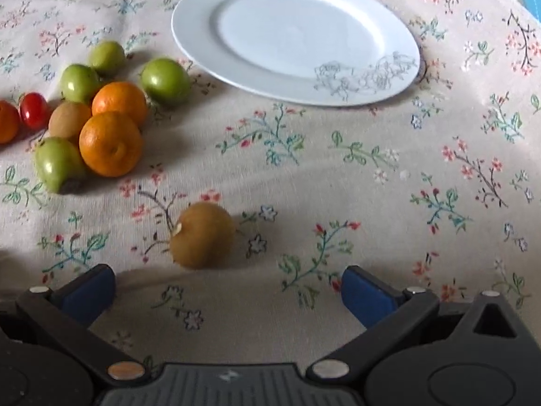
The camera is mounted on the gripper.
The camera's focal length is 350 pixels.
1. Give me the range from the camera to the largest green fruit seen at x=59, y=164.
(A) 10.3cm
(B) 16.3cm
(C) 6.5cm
(B) 16.3cm
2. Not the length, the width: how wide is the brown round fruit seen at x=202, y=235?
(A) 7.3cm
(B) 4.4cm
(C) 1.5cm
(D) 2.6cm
(D) 2.6cm
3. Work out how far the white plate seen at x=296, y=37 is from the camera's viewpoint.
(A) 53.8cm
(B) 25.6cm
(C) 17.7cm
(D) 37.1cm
(B) 25.6cm
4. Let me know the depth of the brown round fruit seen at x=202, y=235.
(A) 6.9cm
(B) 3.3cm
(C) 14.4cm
(C) 14.4cm
